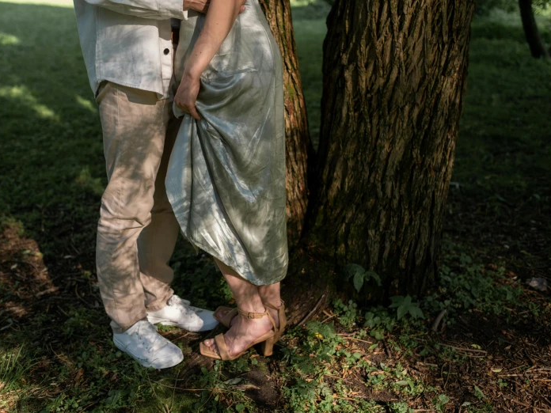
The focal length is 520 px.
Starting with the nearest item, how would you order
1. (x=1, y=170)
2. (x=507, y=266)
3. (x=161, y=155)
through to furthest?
(x=161, y=155) < (x=507, y=266) < (x=1, y=170)

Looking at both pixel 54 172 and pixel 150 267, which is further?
pixel 54 172

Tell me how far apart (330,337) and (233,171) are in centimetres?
101

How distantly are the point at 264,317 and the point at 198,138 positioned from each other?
0.91 m

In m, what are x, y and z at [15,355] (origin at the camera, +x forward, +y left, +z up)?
(2.52, 1.27, -0.73)

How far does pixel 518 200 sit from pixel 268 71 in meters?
2.79

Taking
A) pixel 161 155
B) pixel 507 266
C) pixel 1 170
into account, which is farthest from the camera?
pixel 1 170

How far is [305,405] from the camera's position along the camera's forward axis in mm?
2262

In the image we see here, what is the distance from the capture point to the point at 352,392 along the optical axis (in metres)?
2.35

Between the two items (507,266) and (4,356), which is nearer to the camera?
(4,356)

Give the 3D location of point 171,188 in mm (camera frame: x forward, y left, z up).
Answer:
(2207, 445, 76)

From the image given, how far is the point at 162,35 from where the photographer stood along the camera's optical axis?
2.07 meters

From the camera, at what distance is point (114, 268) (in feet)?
7.84

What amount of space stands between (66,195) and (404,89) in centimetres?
305

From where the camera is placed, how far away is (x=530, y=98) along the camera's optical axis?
6977mm

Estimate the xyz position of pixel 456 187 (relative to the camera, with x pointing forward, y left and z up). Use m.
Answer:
(4.38, -1.51, 0.16)

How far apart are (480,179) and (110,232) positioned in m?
3.37

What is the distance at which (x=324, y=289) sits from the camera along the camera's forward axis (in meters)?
2.80

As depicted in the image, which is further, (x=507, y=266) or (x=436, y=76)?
(x=507, y=266)

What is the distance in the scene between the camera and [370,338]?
8.75 ft

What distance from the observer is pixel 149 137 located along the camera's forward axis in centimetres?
220

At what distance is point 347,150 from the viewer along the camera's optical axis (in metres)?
2.64

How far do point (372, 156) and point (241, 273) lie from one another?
89cm
